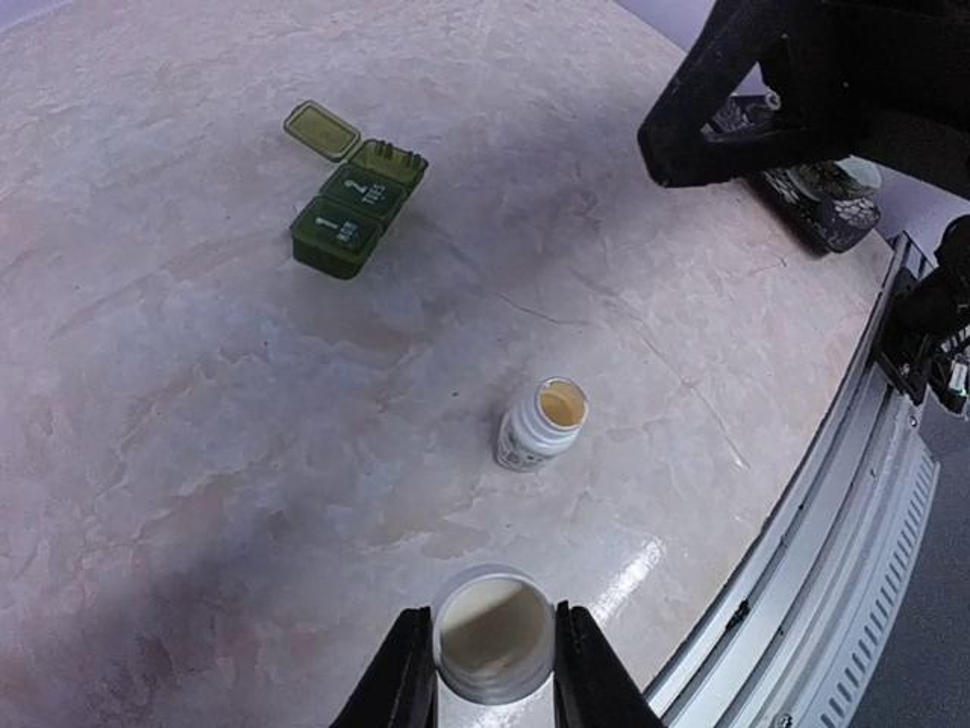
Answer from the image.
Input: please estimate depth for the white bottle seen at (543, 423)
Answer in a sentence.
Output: The white bottle seen at (543, 423) sits 20.1 cm from the camera.
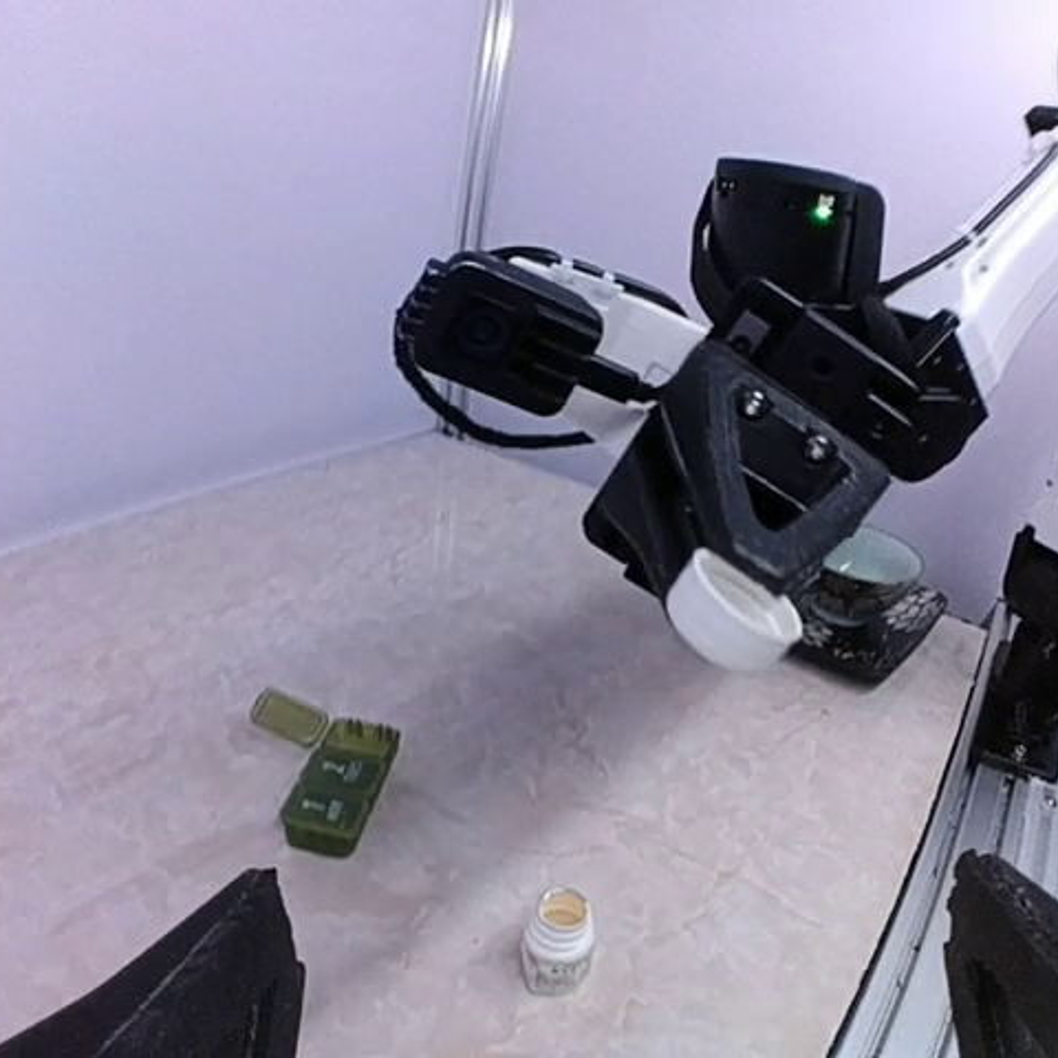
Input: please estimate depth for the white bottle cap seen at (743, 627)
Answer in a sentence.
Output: The white bottle cap seen at (743, 627) sits 14.7 cm from the camera.
